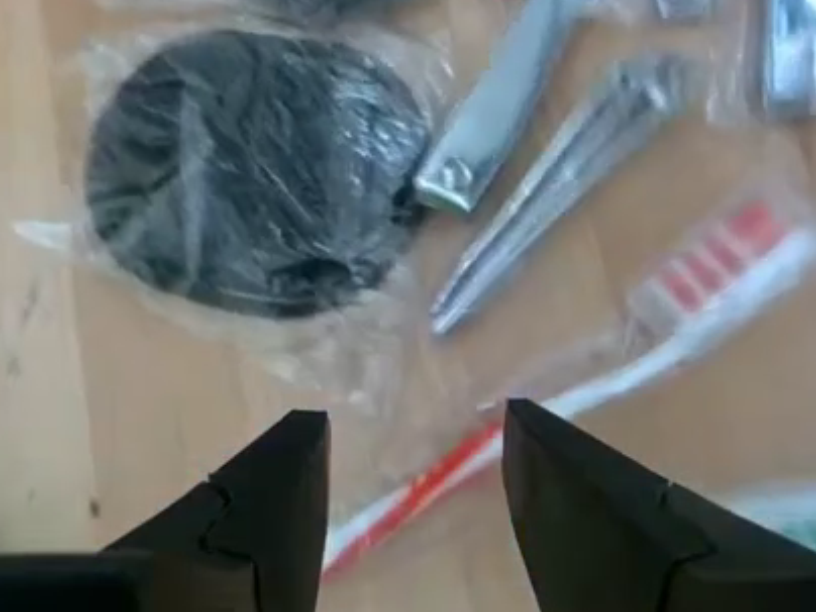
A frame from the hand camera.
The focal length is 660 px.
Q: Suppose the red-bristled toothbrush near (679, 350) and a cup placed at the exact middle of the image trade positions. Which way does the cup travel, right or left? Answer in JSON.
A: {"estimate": "right"}
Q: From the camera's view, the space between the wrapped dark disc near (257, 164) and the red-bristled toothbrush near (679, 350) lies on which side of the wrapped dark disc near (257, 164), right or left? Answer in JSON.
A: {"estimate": "right"}
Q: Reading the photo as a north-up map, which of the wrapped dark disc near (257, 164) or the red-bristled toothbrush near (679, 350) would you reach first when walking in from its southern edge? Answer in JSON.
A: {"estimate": "the red-bristled toothbrush"}
